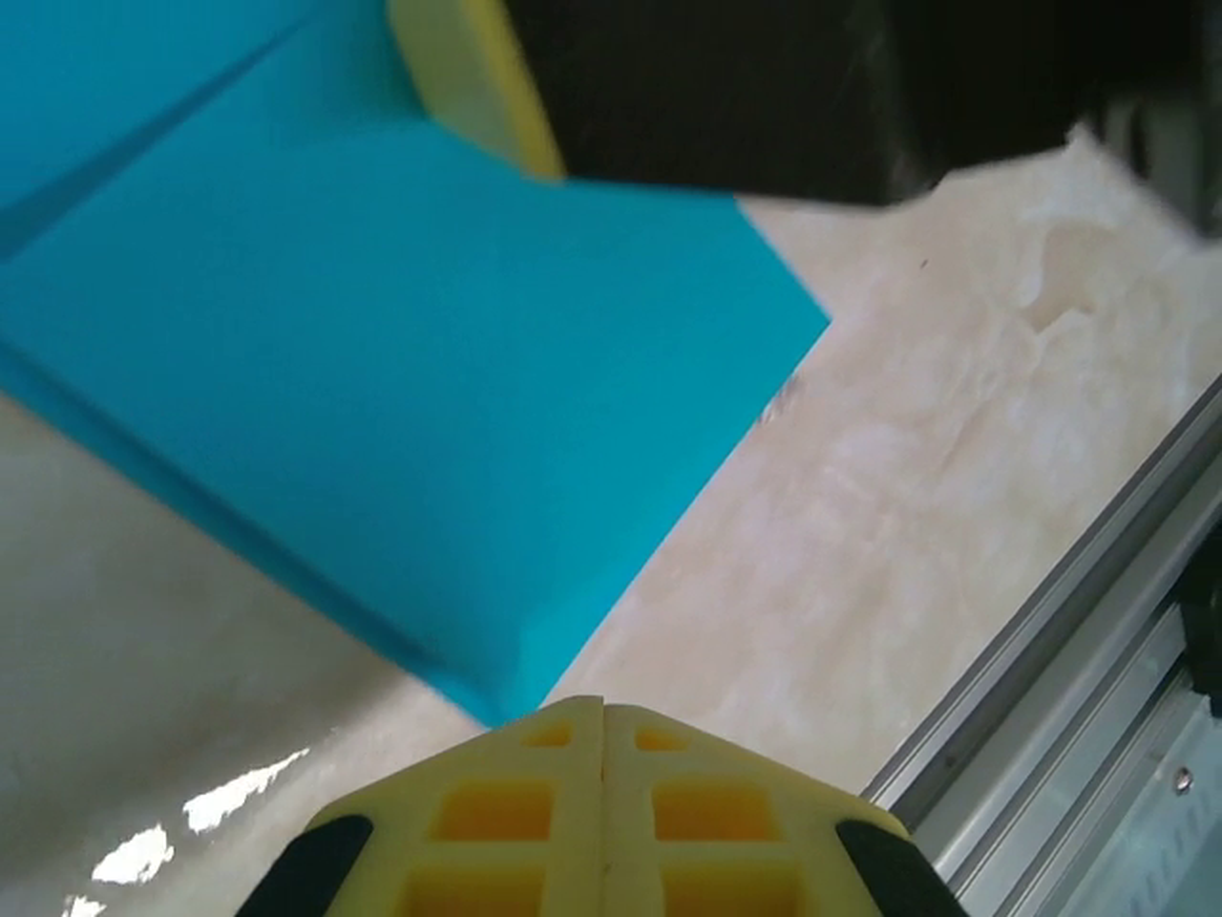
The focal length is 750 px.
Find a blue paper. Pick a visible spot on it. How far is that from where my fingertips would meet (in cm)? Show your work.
Where the fingertips would meet: at (605, 739), depth ≈ 9.4 cm
Blue paper: at (443, 383), depth ≈ 11.4 cm
Ahead = object depth − fingertip depth = 11.4 − 9.4 = 2.0 cm
Right of the fingertips ≈ -2.4 cm
Down from the fingertips ≈ -4.7 cm
Straight-line distance = √(ahead² + right² + down²) = √(2.0² + (-2.4)² + (-4.7)²) = 5.6 cm
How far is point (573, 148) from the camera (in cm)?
7.0
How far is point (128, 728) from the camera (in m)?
0.10
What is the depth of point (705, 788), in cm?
7.0
